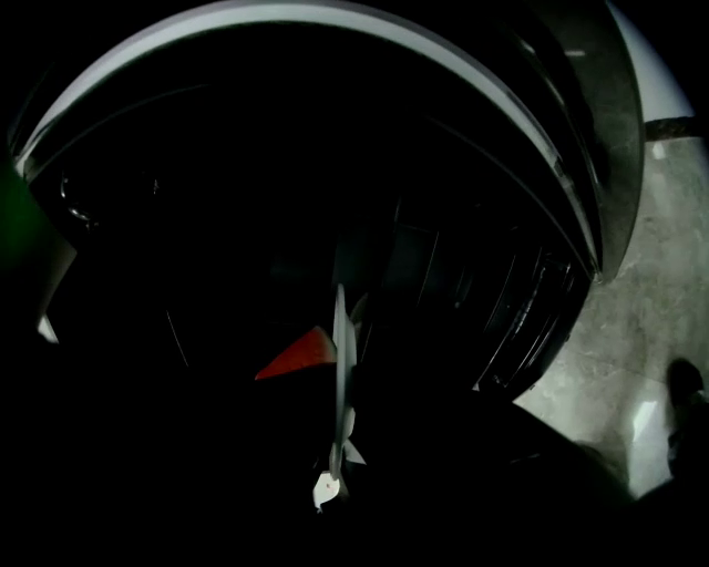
Please report the distance between the lens and pixel (x=433, y=274). Report lengths in cm. 42.8
